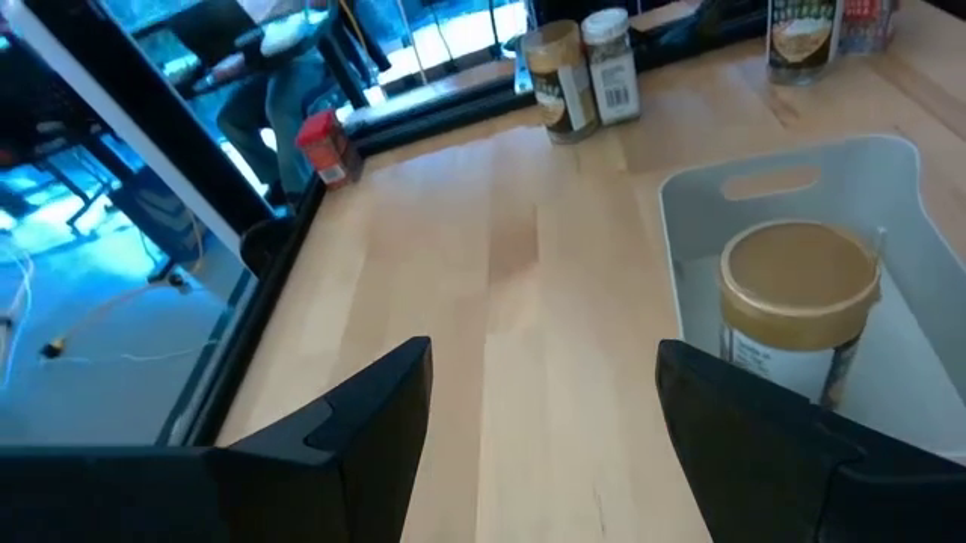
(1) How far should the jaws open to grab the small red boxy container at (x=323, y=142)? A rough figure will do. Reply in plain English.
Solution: The physical width of the small red boxy container at (x=323, y=142) comes out to 57 mm.
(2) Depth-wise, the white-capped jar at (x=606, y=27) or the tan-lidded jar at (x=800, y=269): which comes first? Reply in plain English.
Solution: Of the white-capped jar at (x=606, y=27) and the tan-lidded jar at (x=800, y=269), the shallower in depth is the tan-lidded jar.
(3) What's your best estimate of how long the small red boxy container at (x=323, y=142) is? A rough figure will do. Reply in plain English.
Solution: The actual length of the small red boxy container at (x=323, y=142) is close to 100 mm.
